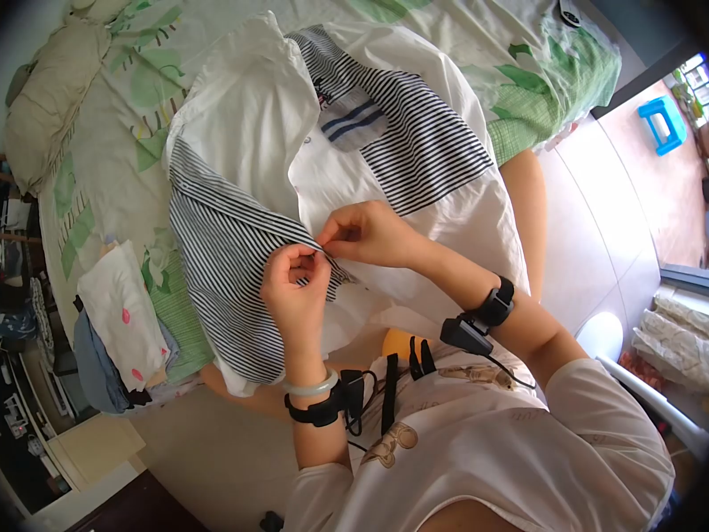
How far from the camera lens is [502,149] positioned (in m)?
0.309

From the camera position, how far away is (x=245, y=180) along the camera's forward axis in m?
0.336

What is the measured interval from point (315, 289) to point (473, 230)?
21.5 cm

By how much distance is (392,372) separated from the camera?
495 mm

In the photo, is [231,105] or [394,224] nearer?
[394,224]

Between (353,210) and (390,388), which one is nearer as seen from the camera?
(353,210)

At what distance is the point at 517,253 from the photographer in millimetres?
319

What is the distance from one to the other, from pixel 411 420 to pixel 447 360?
0.462ft

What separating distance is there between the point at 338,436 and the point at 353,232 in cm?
27.3

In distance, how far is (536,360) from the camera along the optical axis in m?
0.275

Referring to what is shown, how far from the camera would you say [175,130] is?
0.340 metres

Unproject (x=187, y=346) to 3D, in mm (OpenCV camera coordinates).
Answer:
(-294, 145, 402)

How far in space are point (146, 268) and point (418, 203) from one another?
1.587ft

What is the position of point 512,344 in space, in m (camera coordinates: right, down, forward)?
(0.201, 0.099, 0.292)

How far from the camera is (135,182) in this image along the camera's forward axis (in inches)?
15.54

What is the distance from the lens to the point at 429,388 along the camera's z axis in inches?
15.10

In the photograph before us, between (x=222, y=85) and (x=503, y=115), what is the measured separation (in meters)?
0.440

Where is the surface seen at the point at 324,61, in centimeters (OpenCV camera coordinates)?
(-3.7, -27.5, 29.0)

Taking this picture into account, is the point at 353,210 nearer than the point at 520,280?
Yes

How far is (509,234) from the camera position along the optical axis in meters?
0.310

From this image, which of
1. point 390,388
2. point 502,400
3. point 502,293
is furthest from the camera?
point 390,388

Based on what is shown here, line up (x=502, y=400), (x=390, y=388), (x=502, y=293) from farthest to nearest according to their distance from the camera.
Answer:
1. (x=390, y=388)
2. (x=502, y=400)
3. (x=502, y=293)

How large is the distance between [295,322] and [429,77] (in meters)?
0.336
